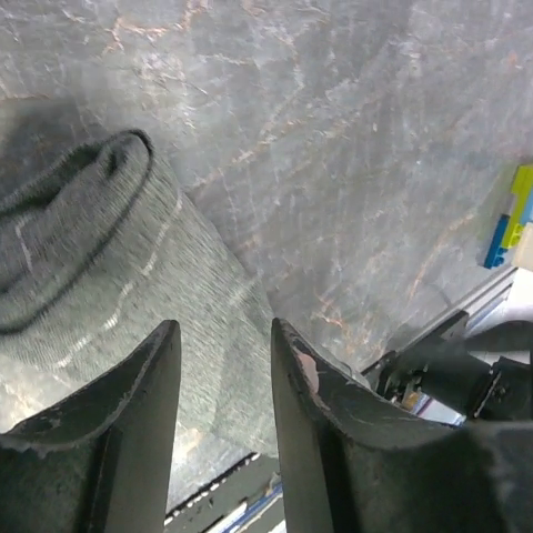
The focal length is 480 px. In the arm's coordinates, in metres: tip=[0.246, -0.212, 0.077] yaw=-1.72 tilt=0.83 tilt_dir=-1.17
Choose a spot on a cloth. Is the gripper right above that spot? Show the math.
Cloth: pixel (102, 260)
Going straight down, the gripper lands at: (151, 284)
Offset right in the image ≈ -0.018 m
Offset up in the image ≈ 0.017 m
Image right, in the arm's axes = (cos(yaw), sin(yaw)) = (cos(-1.72), sin(-1.72)) = (-0.149, -0.989)
Image up, in the arm's axes = (-sin(yaw), cos(yaw)) = (0.989, -0.149)
Move = offset right × image right + offset up × image up = -0.018 × (-0.149, -0.989) + 0.017 × (0.989, -0.149) = (0.019, 0.015) m
New position = tip + move = (0.246, -0.212) + (0.019, 0.015) = (0.265, -0.197) m
Length of the move = √(0.019² + 0.015²) = 0.024 m
Lined up (within 0.02 m)? 0.024 ≥ 0.02, so no
